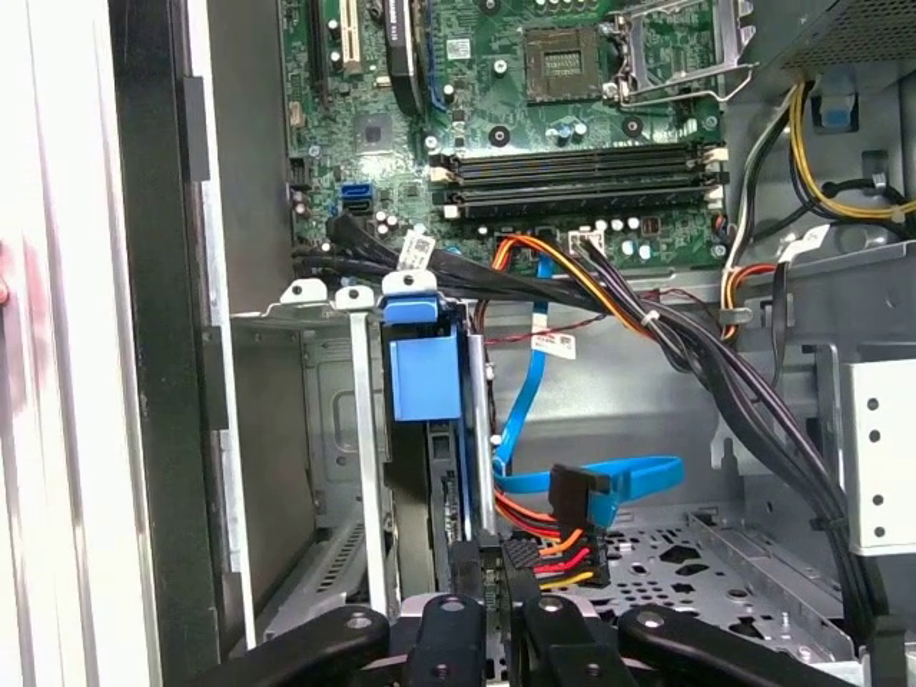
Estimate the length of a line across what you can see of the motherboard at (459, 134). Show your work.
Real span ~ 24.3 cm
Edge pixels: (289, 134), (720, 134)
Span in the image = 720 - 289 = 431 px
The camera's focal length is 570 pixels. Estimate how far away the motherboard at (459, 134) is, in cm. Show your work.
Distance from the camera = focal length * real span / span in the image = 570 * 24.3 / 431 = 32.1 cm
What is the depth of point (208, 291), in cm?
17.3
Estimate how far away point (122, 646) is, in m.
0.349
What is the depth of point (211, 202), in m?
0.174
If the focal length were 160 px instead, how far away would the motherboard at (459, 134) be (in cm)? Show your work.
Distance from the camera = focal length * real span / span in the image = 160 * 24.3 / 431 = 9.0 cm
